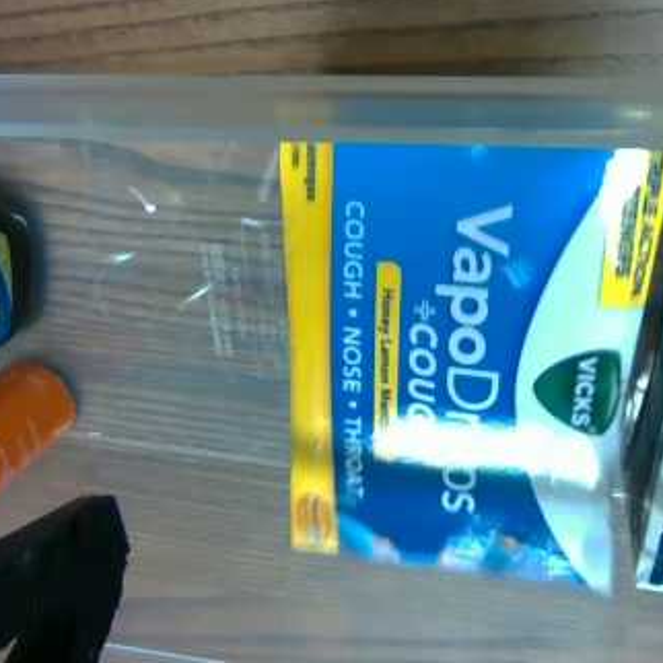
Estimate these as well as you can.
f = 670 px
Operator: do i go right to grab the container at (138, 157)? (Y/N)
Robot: N
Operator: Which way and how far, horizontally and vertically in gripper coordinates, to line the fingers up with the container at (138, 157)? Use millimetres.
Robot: Shift 80 millimetres to the left and 29 millimetres up.
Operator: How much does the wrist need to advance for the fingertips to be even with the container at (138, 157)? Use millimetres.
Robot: It's 106 millimetres.
